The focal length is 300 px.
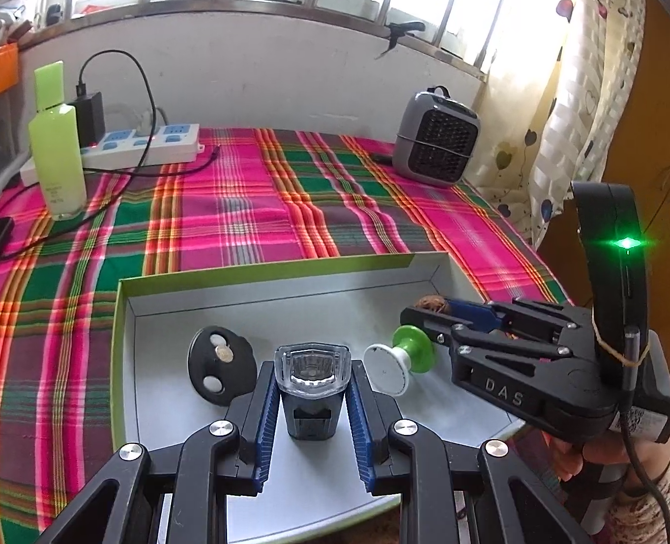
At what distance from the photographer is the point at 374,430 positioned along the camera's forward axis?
0.245ft

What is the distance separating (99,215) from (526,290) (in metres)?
0.460

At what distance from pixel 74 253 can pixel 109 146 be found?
0.557 ft

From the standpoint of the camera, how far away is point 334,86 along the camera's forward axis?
1.598ft

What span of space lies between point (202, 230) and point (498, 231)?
38.0cm

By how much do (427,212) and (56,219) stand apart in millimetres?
413

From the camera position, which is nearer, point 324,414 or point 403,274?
point 324,414

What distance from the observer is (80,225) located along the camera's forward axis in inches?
7.98

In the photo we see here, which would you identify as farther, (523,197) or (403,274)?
(523,197)

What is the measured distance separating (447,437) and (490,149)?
0.659 metres

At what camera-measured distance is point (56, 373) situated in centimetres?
11.7

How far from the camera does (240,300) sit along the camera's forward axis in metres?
0.188

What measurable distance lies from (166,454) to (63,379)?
0.130 m

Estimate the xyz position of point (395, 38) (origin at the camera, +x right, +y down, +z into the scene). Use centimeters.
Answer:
(12.3, -44.1, 43.7)

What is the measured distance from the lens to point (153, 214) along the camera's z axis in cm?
23.3

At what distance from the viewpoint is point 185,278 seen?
15.9 cm

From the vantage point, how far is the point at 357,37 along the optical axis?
0.425m

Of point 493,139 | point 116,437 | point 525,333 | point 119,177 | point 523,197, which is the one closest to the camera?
point 116,437

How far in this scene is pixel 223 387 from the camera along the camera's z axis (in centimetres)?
13.5

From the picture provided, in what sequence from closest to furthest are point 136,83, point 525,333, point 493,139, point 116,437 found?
1. point 116,437
2. point 525,333
3. point 136,83
4. point 493,139

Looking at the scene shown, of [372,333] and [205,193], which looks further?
[205,193]

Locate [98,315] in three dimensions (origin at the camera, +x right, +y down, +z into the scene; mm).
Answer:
(-155, 26, 153)

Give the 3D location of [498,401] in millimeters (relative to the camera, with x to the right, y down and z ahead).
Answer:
(73, 55, 110)
